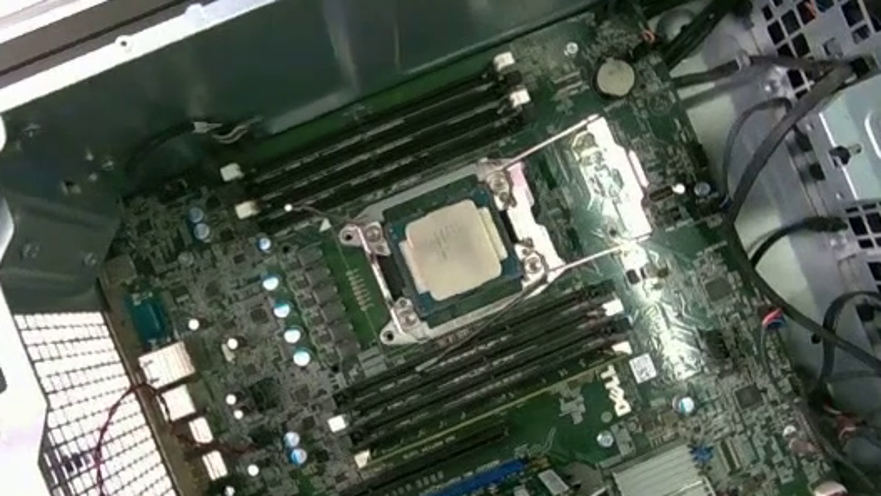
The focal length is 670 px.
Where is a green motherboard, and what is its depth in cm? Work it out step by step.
Location: (426, 318)
Opposite edges: (189, 476), (729, 264)
Apparent span = sqrt((729 - 189)^2 + (476 - 264)^2) = 580 px
True span: about 29.5 cm
Depth = focal length * true span / apparent span = 670 * 29.5 / 580 = 34.1 cm
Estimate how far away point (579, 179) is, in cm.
34.6
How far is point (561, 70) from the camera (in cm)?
34.8
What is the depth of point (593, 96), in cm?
34.8
